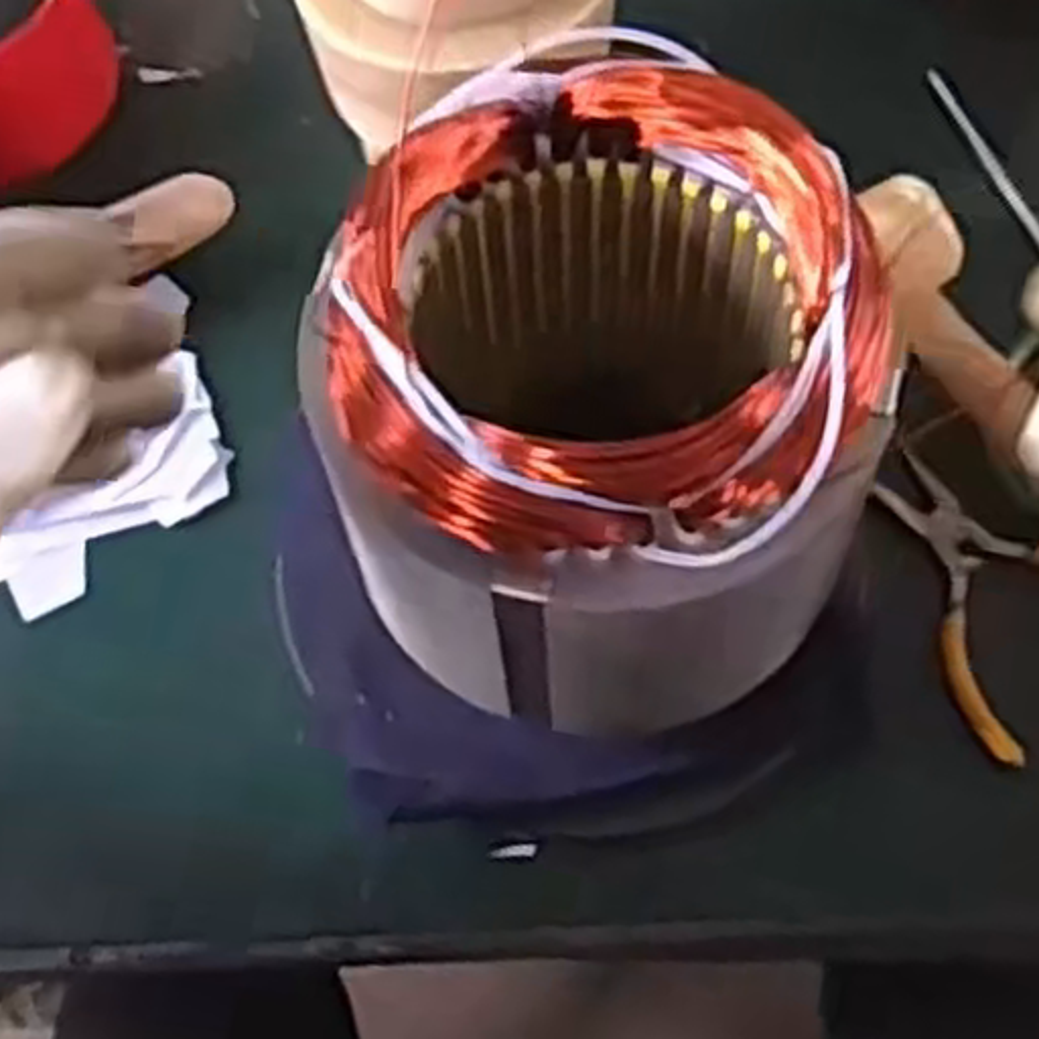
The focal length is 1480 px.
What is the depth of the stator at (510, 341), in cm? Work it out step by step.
Endpoints: (601, 60), (596, 735)
True size ≈ 18.8 cm
Size in pixels = √((601 - 596)² + (735 - 60)²) = 675 px
Distance from the camera = focal length × true size / size in pixels = 1480 × 18.8 / 675 = 41.2 cm
